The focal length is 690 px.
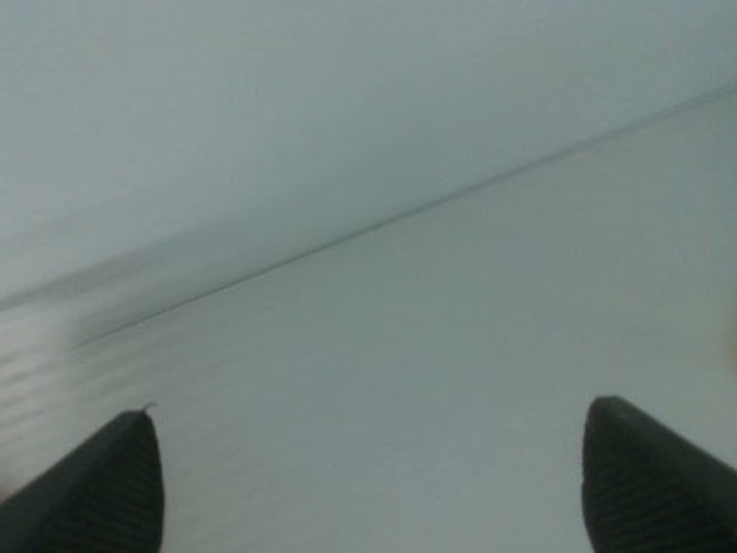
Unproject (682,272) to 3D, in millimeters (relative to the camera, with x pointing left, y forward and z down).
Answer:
(-205, 460, -2)

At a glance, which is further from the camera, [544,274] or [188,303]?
[188,303]

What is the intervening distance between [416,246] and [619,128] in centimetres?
18.9

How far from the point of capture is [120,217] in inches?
17.84

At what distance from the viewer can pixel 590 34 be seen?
0.481 m

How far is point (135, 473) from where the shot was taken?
0.103 m

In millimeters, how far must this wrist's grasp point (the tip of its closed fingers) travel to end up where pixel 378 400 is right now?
329

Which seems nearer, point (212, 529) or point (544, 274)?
point (212, 529)

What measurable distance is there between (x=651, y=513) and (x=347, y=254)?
0.430m

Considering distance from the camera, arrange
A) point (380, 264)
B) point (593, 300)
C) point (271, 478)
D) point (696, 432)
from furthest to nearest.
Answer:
point (380, 264), point (593, 300), point (271, 478), point (696, 432)

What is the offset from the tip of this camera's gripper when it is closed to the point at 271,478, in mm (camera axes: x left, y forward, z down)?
(62, 306, 95)

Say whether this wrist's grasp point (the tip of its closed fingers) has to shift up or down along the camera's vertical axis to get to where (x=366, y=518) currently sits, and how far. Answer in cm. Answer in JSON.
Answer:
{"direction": "down", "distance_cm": 11.0}

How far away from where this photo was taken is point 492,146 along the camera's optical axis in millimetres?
529

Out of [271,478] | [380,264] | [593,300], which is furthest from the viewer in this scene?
[380,264]

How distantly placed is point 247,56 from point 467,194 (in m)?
0.208

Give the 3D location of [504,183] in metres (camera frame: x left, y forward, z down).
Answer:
(-0.104, 0.534, -0.071)

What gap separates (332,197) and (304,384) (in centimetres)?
14.0

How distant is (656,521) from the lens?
94 mm

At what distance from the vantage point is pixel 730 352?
0.421 m

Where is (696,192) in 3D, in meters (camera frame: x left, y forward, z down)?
(-0.231, 0.497, -0.059)

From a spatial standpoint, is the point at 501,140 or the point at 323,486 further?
the point at 501,140

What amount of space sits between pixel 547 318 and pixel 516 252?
0.059 metres

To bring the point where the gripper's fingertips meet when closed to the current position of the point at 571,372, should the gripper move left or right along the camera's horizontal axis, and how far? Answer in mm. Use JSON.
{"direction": "right", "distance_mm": 124}

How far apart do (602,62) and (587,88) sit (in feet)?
0.071

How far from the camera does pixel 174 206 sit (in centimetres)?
46.3

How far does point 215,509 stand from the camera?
420mm

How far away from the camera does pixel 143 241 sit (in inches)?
18.71
